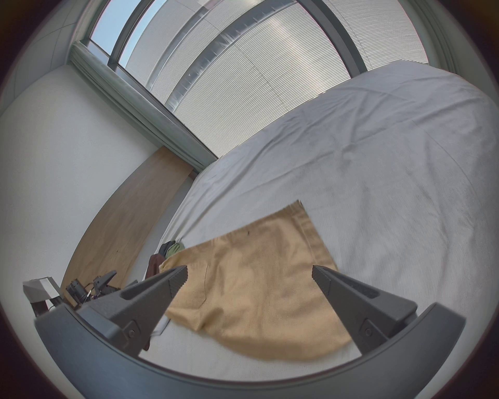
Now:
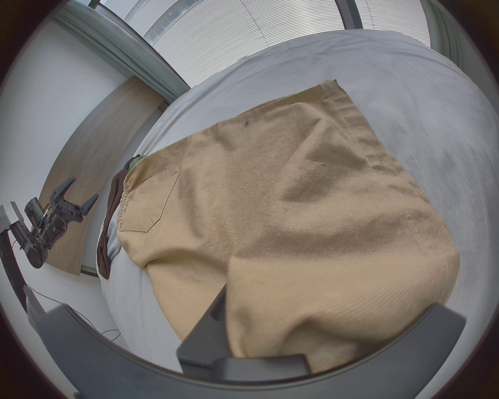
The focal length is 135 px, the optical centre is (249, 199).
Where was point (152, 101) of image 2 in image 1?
[182, 170]
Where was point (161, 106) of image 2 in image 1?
[191, 175]
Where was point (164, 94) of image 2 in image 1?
[192, 163]
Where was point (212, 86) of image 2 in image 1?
[238, 175]
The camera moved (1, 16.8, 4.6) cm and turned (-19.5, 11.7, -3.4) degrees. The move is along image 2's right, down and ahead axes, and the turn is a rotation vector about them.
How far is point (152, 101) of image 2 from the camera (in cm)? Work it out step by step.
Same point in image 1: (182, 170)
Lens distortion: too large to triangulate
Depth ≈ 84.6 cm
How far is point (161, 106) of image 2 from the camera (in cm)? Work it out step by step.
Same point in image 1: (191, 175)
Lens distortion: too large to triangulate
Depth ≈ 94.4 cm
